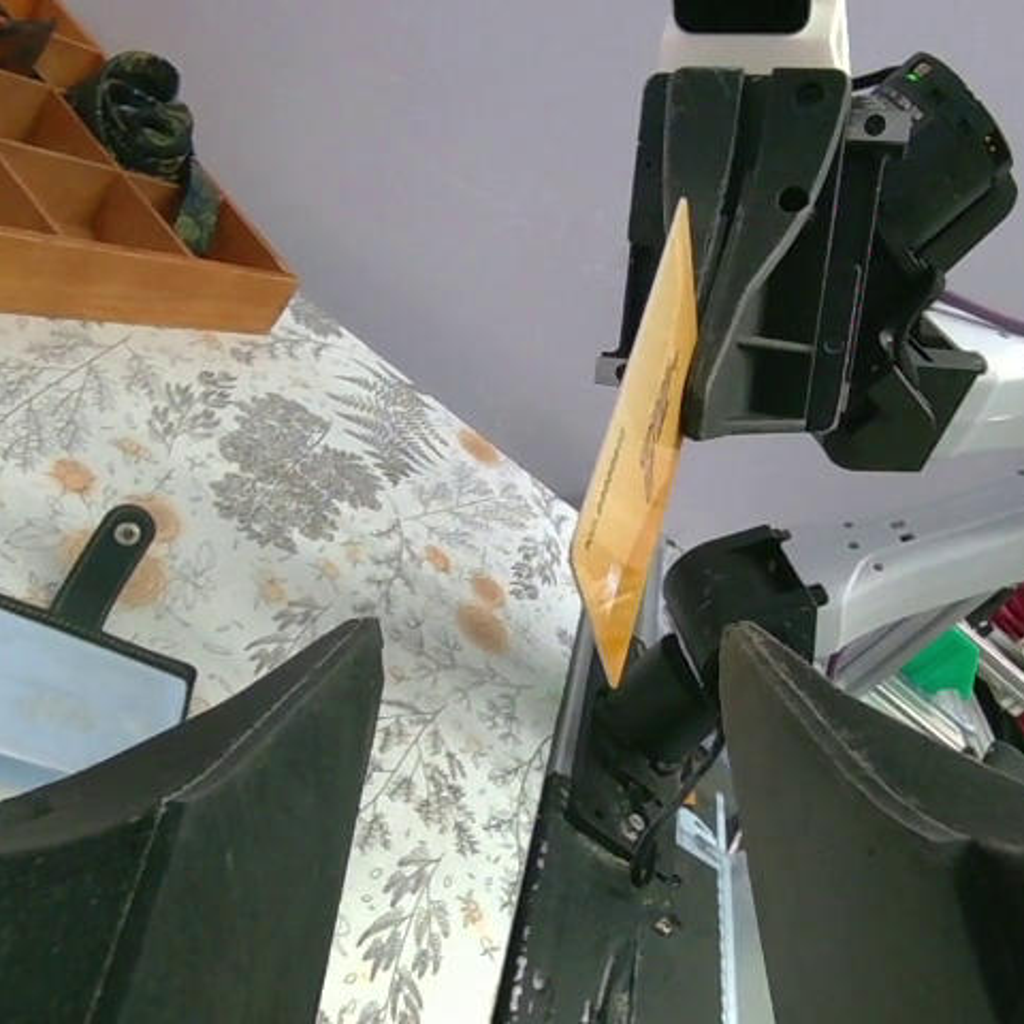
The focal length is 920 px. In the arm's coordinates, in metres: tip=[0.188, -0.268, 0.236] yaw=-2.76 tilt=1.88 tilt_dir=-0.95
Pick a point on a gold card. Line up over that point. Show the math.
Gold card: pixel (638, 453)
Going straight down, the gripper lands: below the picture
Gap right in the picture ≈ 0.004 m
Gap up in the picture ≈ 0.039 m
Picture right, in the arm's axes = (cos(yaw), sin(yaw)) = (cos(-2.76), sin(-2.76)) = (-0.928, -0.372)
Picture up, in the arm's axes = (-sin(yaw), cos(yaw)) = (0.372, -0.928)
Move = gap right × picture right + gap up × picture up = 0.004 × (-0.928, -0.372) + 0.039 × (0.372, -0.928) = (0.011, -0.038) m
Target = tip + move = (0.188, -0.268) + (0.011, -0.038) = (0.199, -0.306) m
Length of the move = √(0.011² + (-0.038)²) = 0.040 m
Lined up before the move (within 0.02 m)? 0.040 ≥ 0.02, so no
